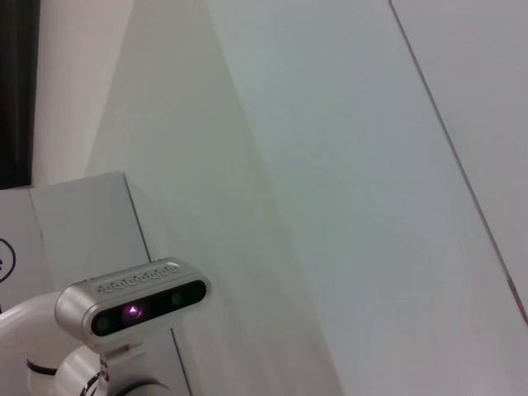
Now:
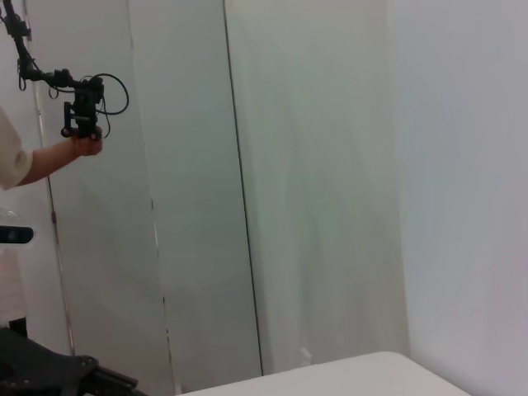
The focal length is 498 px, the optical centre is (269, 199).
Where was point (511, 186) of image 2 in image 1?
[394, 274]
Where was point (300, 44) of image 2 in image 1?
[203, 202]
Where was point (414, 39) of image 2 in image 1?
[289, 178]
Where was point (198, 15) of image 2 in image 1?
[105, 198]
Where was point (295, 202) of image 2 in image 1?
[231, 347]
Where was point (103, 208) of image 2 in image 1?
out of view
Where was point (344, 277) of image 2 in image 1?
out of view
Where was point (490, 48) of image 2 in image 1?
[343, 173]
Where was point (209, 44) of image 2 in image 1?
[120, 221]
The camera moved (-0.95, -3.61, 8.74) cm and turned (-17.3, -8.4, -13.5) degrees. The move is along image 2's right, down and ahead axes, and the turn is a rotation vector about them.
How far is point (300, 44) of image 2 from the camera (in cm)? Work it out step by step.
Same point in image 1: (203, 202)
Lens distortion: small
Without the rotation = (203, 202) rotated by (17.3, 8.4, 13.5) degrees = (294, 41)
Parallax in x = 294 - 300 = -6 px, too small to triangulate
Depth by eye: about 110.8 cm
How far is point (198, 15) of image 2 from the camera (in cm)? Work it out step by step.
Same point in image 1: (105, 198)
Lens distortion: small
Without the rotation = (105, 198) rotated by (17.3, 8.4, 13.5) degrees = (198, 15)
Parallax in x = 198 - 198 = 0 px, too small to triangulate
Depth by eye: about 157.3 cm
